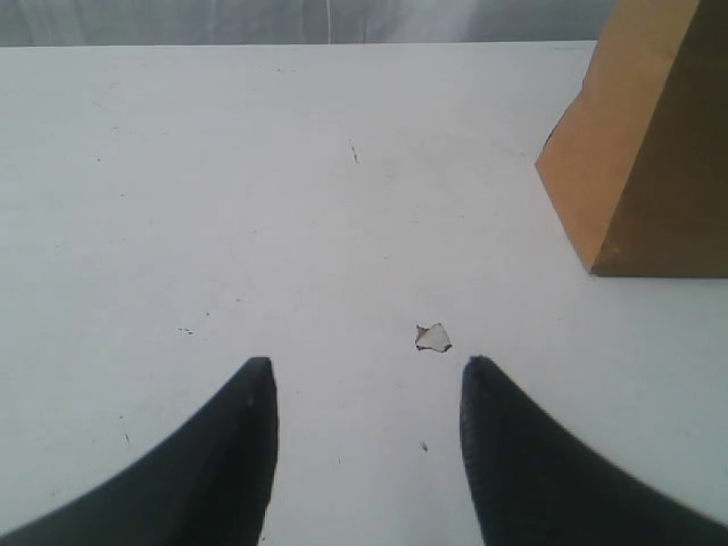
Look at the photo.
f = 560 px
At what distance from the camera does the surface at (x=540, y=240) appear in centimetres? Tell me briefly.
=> Estimated at 42.5 cm.
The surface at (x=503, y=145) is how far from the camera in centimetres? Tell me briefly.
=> That's 53.5 cm.
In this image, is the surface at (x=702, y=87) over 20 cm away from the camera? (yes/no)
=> Yes.
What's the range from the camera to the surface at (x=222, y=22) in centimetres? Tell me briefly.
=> The surface at (x=222, y=22) sits about 72.2 cm away.
